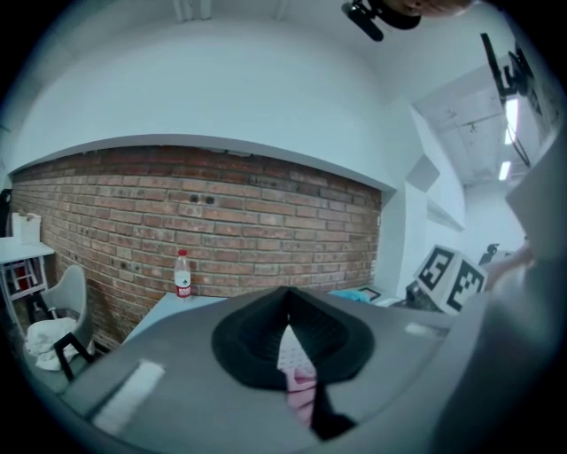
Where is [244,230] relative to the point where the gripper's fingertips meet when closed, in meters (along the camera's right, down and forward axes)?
(-0.190, -0.016, 0.471)

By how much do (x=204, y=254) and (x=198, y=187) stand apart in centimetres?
29.4

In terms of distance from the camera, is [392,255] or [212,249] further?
[392,255]

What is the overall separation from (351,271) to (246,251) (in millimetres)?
644

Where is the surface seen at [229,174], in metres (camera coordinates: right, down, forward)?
(-0.253, -0.219, 0.560)

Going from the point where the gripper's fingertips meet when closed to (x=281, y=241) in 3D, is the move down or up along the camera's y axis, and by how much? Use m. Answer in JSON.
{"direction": "down", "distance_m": 0.037}

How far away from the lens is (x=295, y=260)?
0.654 m

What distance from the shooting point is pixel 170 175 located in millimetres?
477

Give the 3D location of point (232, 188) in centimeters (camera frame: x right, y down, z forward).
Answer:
(-23.4, -15.3, 56.5)

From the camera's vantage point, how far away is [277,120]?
0.484m

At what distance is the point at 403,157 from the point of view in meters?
0.659

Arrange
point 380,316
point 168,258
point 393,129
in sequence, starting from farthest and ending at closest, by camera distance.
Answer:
1. point 393,129
2. point 168,258
3. point 380,316

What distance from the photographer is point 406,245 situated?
665 millimetres

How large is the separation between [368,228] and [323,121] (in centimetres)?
69.9

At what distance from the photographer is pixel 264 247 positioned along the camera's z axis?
1.996 ft

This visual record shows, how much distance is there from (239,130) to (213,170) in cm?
21.4

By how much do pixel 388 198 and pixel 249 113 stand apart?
978 mm

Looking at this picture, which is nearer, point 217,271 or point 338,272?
point 217,271

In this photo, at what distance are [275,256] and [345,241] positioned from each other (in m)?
0.424

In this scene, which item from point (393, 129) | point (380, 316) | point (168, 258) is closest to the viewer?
point (380, 316)

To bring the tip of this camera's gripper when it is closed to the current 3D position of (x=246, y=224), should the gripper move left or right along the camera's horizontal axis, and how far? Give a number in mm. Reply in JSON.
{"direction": "left", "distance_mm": 179}

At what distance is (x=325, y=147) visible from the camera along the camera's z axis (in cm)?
55.2

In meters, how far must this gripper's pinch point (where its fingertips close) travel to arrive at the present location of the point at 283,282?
0.579

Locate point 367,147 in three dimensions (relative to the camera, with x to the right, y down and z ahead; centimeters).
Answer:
(47.4, -43.3, 64.1)

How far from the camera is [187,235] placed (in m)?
0.506

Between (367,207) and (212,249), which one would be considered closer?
(212,249)

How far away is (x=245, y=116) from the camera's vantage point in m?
0.445
